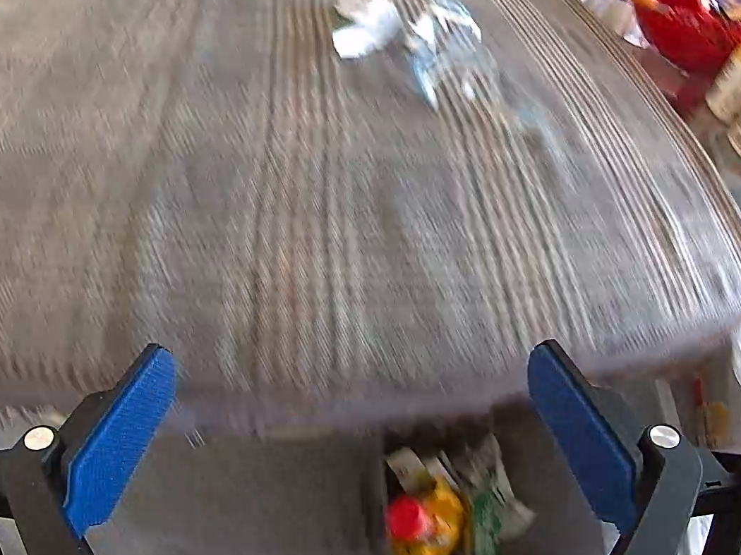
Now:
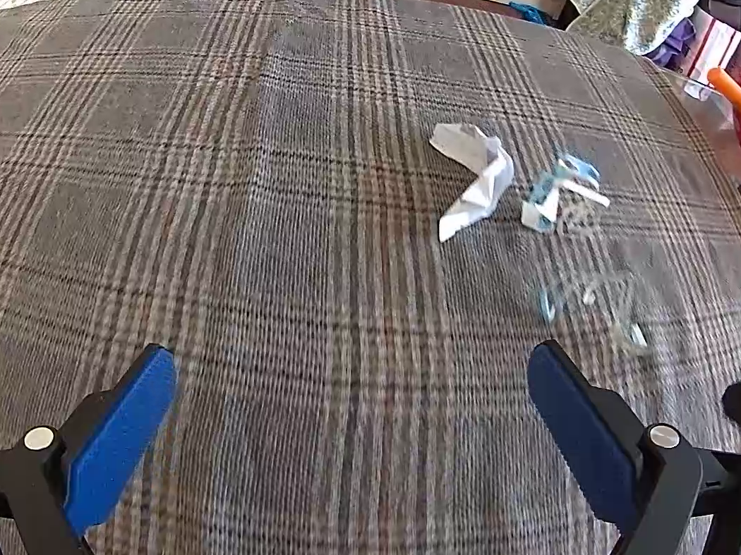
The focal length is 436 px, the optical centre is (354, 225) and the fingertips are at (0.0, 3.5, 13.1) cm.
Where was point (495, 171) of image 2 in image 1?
[381, 14]
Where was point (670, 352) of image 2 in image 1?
[557, 138]
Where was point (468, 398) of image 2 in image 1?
[364, 144]
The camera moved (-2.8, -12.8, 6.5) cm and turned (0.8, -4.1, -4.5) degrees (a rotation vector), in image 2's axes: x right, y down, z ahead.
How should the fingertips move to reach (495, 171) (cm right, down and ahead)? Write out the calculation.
Match in image 1: (381, 14)
Lens distortion: too large to triangulate
Depth by eye ≈ 23.2 cm
Right of the camera ≈ 7.8 cm
Down from the camera ≈ -3.0 cm
From the fingertips = (right, down, depth) - fingertips = (7.8, -3.0, 23.2) - (0.0, 3.5, 13.1) = (7.8, -6.5, 10.1) cm
Between the fingers? no
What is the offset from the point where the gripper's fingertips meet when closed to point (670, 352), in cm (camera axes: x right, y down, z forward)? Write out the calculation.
Match in image 1: (557, 138)
Lens distortion: too large to triangulate
Depth by eye ≈ 21.5 cm
Right of the camera ≈ 20.2 cm
Down from the camera ≈ 8.2 cm
From the fingertips = (right, down, depth) - fingertips = (20.2, 8.2, 21.5) - (0.0, 3.5, 13.1) = (20.2, 4.7, 8.4) cm
Between the fingers? no
